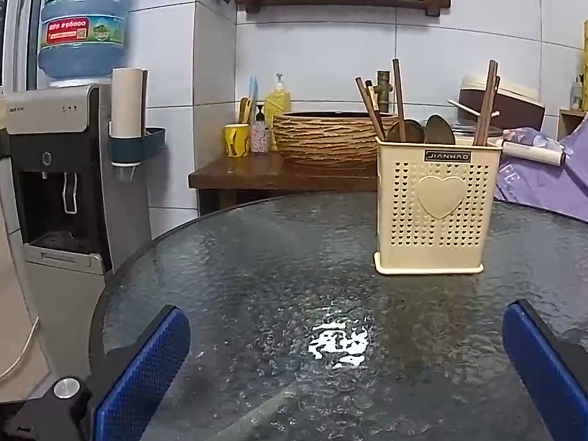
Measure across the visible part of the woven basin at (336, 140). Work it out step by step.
Actual span: about 14.0 cm
Edge pixels: (324, 112), (324, 165)
Apparent span = 165 - 112 = 53 px
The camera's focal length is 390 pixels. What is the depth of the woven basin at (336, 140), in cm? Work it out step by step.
Distance = focal length * actual span / apparent span = 390 * 14.0 / 53 = 103.0 cm
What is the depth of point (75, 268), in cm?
81.6
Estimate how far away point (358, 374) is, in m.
0.28
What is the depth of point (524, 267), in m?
0.47
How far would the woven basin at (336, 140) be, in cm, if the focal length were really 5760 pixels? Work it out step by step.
Distance = focal length * actual span / apparent span = 5760 * 14.0 / 53 = 1521.5 cm
